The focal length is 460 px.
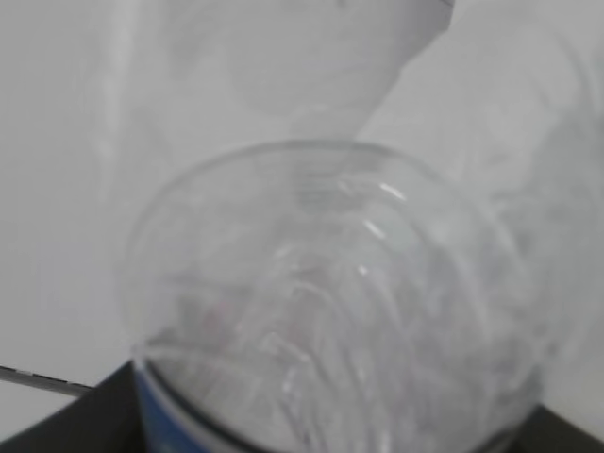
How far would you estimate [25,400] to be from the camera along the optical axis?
25.5 cm

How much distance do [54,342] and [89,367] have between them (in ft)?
0.079

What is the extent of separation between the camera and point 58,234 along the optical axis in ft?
0.897

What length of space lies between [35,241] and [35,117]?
7.4 centimetres

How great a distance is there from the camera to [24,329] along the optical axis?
0.855 ft

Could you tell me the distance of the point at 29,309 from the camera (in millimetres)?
263

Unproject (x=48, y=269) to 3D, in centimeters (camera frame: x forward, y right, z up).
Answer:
(26.9, -14.6, -3.4)

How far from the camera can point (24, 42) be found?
0.927 ft

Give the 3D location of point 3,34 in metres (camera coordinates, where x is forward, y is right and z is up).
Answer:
(0.279, -0.178, 0.106)

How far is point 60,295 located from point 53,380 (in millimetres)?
47

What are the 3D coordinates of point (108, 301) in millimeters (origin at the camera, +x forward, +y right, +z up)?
(276, -114, -53)

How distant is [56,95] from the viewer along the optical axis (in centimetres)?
28.3

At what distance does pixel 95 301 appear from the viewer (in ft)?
0.900

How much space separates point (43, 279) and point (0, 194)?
0.178ft

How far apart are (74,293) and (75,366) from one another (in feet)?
0.134

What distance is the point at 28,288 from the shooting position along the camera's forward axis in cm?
26.4

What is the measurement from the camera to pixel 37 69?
282mm
